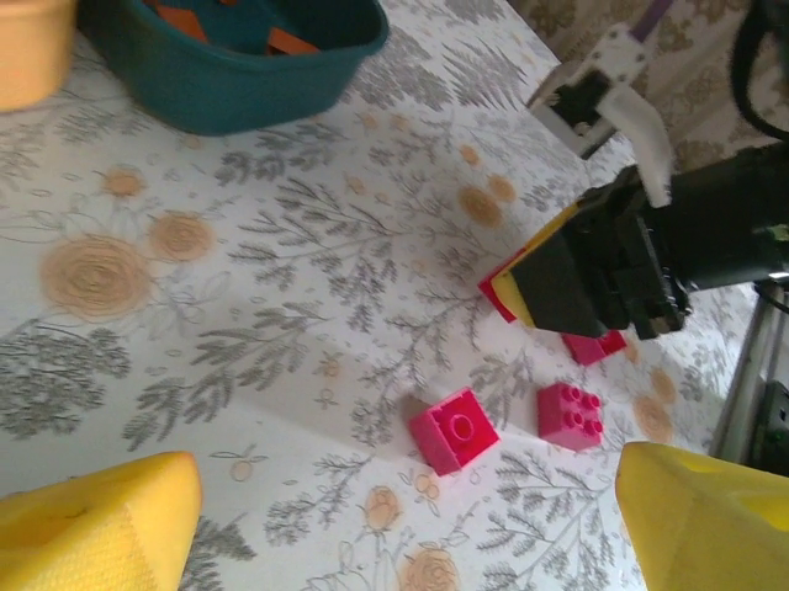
If the pink lego located at <453, 431> were picked up and set down at the pink brick located at <587, 351>, it would have traveled across the image to the right.
Carrying the pink lego located at <453, 431> to the dark teal tray located at <215, 89> means a horizontal move to the left in the frame.
Considering only the image's vertical axis, the way the pink lego located at <453, 431> lies from the dark teal tray located at <215, 89> is down.
In this shot, the vertical image direction of the dark teal tray located at <215, 89> with respect to the pink brick located at <587, 351> is up.
